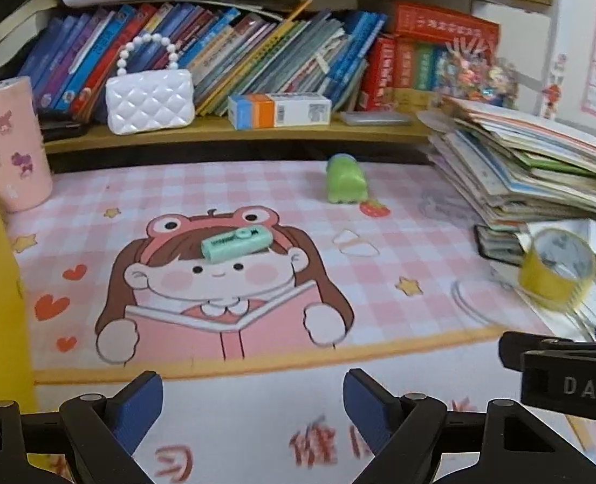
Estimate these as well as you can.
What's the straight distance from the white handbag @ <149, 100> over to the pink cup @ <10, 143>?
20.0 centimeters
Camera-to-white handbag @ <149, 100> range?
50.6 centimeters
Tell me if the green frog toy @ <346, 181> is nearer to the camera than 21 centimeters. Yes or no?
No
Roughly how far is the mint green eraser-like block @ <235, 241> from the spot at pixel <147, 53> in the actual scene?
34.3 centimeters
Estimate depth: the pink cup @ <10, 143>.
37.2 centimeters
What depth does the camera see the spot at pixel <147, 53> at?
50.5 centimeters
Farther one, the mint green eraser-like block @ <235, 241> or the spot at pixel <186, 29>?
The spot at pixel <186, 29>
